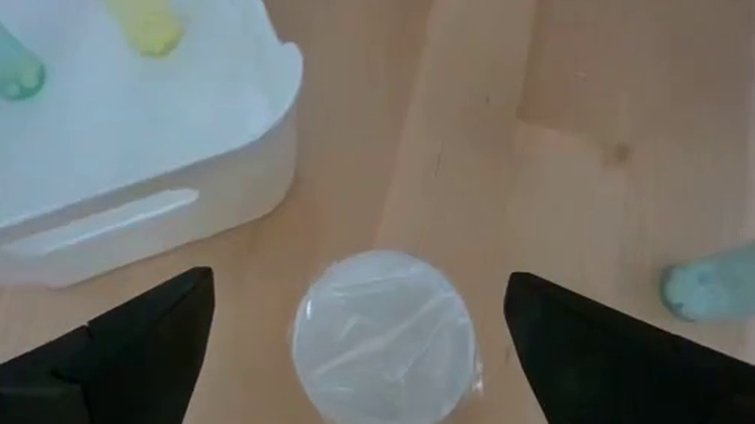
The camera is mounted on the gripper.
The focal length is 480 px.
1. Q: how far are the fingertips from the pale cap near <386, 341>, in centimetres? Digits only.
1.7
